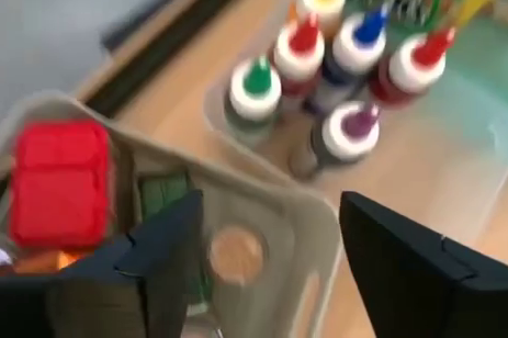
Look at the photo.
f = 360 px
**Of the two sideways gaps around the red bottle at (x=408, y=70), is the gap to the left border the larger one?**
yes

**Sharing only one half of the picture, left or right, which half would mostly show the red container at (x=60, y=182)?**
left

